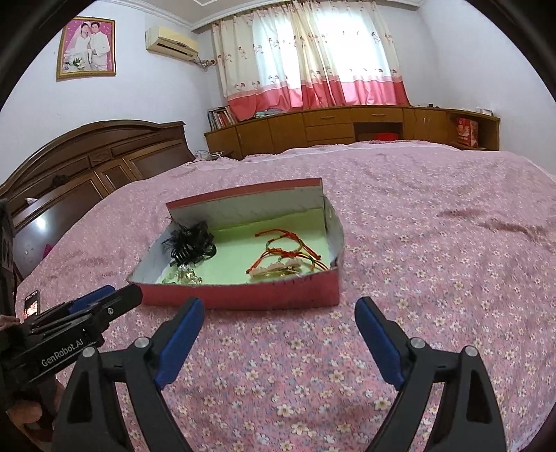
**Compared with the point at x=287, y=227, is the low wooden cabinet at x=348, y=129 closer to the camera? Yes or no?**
No

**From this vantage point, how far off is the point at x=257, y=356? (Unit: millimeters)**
173 mm

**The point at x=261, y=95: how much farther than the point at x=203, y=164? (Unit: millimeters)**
891 mm

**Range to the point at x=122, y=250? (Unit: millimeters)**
411 mm

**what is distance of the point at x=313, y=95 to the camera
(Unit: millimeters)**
2106 mm

